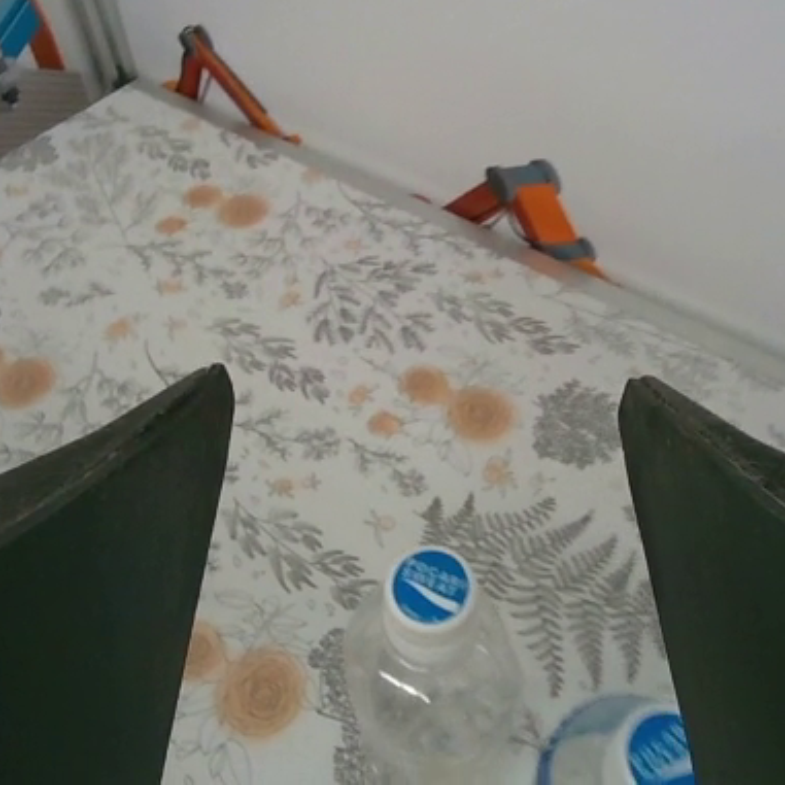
Question: Planning a pinch grasp on the white cap located at 427,584: how wide is it, in metres?
Answer: I'd estimate 0.028 m.

Question: What's the camera depth reading for the bottle located at 433,672, in metres?
Answer: Depth: 0.266 m.

Question: Distance of the white cap located at 427,584 relative to the bottle located at 433,672, in metres?
Answer: Roughly 0.035 m.

Question: The white cap located at 427,584 is how far from the camera, in metres?
Answer: Somewhere near 0.256 m.

